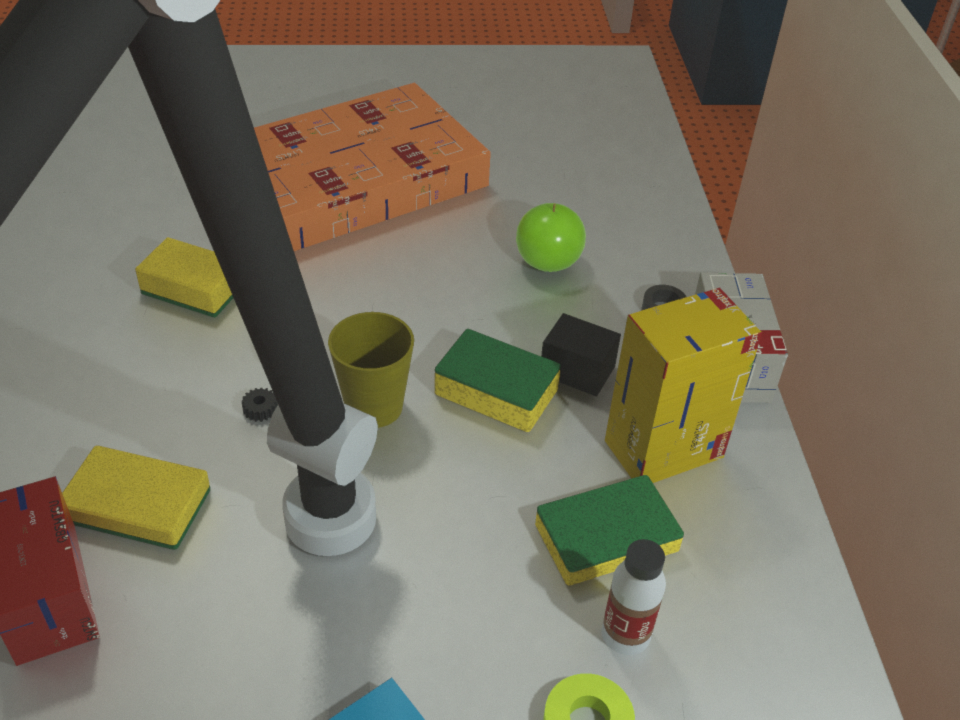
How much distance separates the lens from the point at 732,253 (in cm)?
191.8

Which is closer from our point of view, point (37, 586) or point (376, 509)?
point (37, 586)

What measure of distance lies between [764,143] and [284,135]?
2.696 feet

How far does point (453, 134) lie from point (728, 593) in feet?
2.264

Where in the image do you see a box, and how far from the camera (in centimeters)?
(582,353), 108.1 centimeters

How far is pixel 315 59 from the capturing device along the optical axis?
5.175ft

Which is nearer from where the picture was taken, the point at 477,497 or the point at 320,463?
the point at 320,463

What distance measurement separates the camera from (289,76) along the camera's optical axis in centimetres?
154.0

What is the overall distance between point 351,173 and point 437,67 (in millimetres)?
370

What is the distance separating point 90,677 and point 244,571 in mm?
150

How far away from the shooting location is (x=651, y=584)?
2.729ft

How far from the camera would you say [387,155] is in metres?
1.313

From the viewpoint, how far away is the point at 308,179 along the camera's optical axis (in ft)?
4.167

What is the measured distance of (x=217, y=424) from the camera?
1058mm

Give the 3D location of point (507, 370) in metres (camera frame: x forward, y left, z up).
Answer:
(1.075, -0.028, -0.011)

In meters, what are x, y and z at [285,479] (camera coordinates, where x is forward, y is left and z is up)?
(1.012, 0.185, -0.114)

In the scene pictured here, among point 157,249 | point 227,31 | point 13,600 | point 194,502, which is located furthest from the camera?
point 227,31

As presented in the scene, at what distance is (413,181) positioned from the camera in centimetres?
128.9
